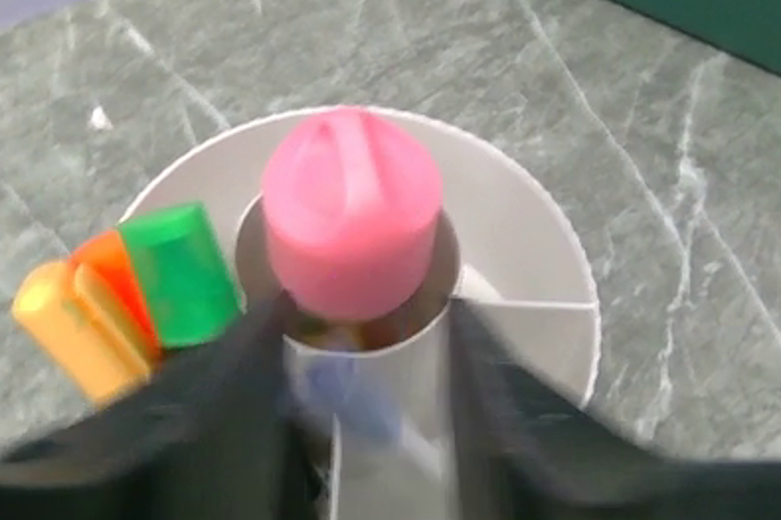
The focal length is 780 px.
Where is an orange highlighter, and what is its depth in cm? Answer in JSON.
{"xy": [84, 321], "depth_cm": 18.9}
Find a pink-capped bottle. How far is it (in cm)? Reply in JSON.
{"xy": [350, 212], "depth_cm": 16.9}
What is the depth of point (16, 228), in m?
0.345
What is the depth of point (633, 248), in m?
0.357
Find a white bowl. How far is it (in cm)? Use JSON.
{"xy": [538, 260], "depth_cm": 25.4}
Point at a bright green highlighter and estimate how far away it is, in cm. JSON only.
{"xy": [178, 271], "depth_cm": 18.9}
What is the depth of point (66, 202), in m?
0.354
